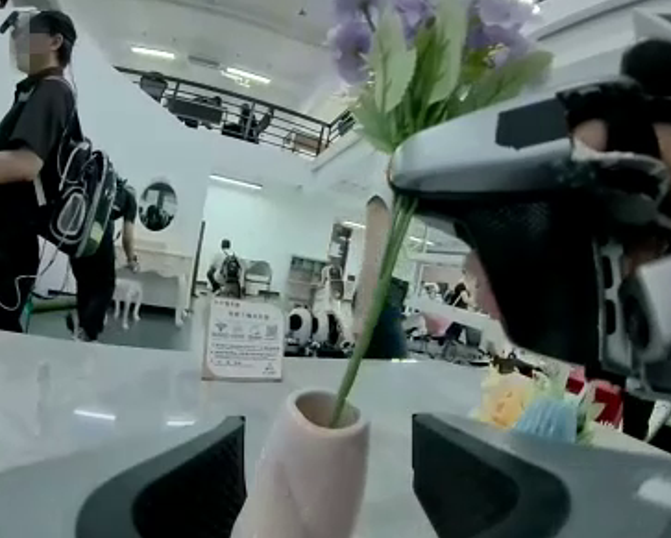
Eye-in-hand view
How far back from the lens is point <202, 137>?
3.21 m.

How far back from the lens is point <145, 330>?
2.36 m.

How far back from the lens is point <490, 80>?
0.13 m.

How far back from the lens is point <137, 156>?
2.66 m.

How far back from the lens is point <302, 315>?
2.96 m.

